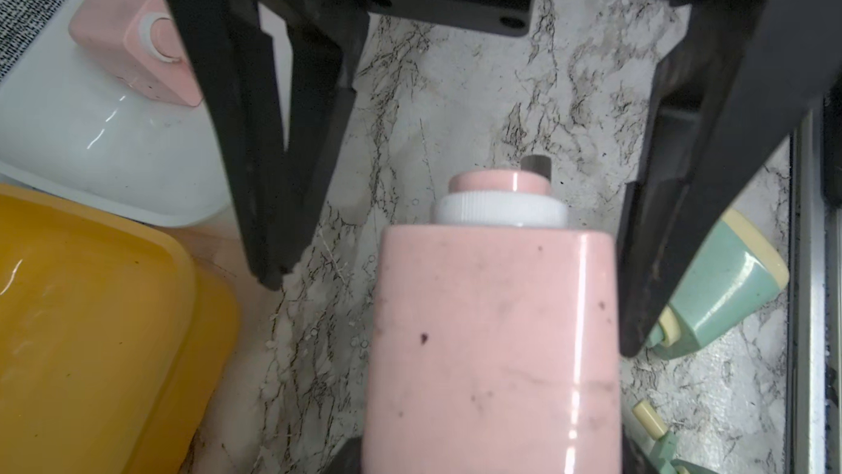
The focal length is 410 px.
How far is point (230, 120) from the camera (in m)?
0.09
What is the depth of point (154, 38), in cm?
32.4
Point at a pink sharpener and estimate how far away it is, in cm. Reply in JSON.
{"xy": [492, 372], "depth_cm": 7.7}
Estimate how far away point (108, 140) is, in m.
0.37
